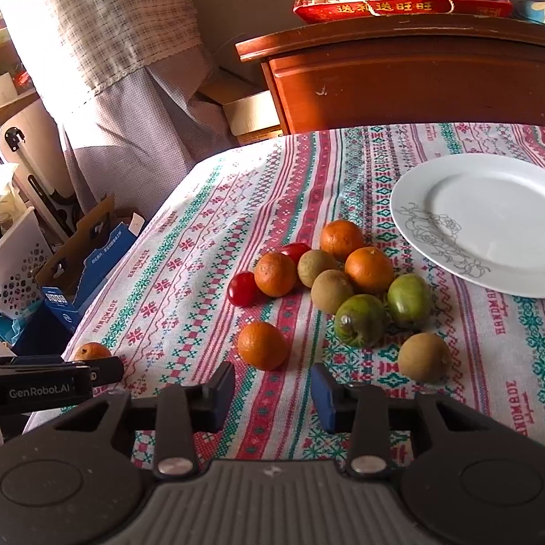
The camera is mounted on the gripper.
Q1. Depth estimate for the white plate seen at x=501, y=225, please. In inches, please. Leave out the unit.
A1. 8.2

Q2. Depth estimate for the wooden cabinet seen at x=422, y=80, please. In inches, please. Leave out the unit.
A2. 12.4

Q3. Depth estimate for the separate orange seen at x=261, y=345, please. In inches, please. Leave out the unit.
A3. 7.0

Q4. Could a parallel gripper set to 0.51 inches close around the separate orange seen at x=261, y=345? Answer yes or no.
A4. No

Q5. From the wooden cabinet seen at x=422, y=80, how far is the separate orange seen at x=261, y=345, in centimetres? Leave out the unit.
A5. 37.7

